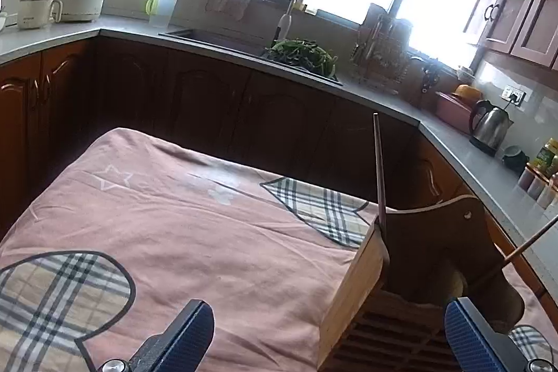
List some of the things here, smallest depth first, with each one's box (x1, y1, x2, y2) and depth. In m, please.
- green leafy vegetable: [263, 39, 338, 81], 1.321 m
- silver electric kettle: [469, 100, 513, 156], 1.328 m

